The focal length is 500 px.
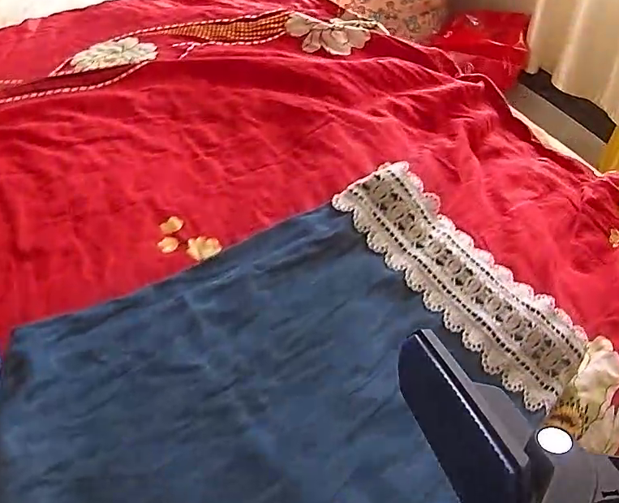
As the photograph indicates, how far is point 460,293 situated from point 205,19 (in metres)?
0.466

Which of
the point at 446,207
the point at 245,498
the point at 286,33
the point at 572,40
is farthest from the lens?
the point at 572,40

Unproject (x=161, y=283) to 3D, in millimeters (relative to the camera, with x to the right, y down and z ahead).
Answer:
(-90, 20, 295)

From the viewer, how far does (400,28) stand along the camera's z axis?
1.472 m

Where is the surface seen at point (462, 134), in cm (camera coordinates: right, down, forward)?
(15.3, -10.9, 46.2)

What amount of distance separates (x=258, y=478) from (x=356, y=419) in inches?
2.39

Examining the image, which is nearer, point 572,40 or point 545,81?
point 572,40

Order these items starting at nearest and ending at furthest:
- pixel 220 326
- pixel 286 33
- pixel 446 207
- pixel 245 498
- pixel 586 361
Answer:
pixel 245 498 < pixel 220 326 < pixel 586 361 < pixel 446 207 < pixel 286 33

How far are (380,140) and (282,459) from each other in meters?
0.283

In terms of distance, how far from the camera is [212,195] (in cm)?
37.7

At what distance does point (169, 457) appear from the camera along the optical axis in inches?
8.90

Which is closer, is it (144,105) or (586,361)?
(586,361)

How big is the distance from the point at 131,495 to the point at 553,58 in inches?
64.82

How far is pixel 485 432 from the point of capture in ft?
0.270

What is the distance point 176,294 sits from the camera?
28.8 cm

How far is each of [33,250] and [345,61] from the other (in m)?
0.359

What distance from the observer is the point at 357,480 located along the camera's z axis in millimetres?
235

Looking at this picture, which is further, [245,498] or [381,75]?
[381,75]

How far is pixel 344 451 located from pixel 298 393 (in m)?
0.041

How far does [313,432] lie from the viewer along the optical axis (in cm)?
24.9

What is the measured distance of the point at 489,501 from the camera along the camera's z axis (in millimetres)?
75

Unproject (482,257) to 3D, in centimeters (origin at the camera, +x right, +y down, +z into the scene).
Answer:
(12.3, 0.6, 33.9)

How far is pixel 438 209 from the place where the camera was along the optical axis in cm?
35.8
